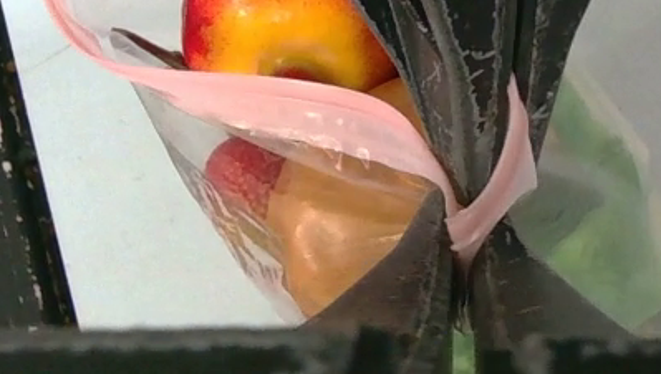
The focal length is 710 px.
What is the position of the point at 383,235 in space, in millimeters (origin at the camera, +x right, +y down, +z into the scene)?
(13, 11, 166)

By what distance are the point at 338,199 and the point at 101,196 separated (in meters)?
0.299

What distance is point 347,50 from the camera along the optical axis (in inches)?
7.97

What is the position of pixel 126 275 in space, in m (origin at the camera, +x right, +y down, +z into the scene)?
(-0.110, 0.048, 0.431)

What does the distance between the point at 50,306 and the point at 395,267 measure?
367mm

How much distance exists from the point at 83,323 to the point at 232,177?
264 millimetres

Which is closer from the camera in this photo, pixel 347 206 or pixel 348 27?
pixel 347 206

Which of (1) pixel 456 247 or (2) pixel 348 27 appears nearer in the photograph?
(1) pixel 456 247

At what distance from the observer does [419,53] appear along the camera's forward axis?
0.122 meters

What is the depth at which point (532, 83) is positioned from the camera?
0.105m

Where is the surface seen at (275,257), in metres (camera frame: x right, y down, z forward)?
(-0.013, 0.018, 0.190)

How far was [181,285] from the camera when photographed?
1.401 feet

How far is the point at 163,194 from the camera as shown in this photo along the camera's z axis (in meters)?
0.442

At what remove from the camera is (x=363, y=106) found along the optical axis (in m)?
0.153

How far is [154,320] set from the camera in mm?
423

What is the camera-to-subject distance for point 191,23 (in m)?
0.212

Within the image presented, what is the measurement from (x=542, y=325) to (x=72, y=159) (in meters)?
0.412

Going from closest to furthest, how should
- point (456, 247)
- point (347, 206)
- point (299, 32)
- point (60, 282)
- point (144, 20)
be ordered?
point (456, 247), point (347, 206), point (299, 32), point (60, 282), point (144, 20)

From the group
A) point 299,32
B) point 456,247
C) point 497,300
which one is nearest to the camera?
point 497,300

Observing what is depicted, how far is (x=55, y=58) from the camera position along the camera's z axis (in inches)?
18.48

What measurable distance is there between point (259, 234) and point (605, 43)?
343 mm

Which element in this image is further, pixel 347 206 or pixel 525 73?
pixel 347 206

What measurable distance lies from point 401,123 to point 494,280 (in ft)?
0.197
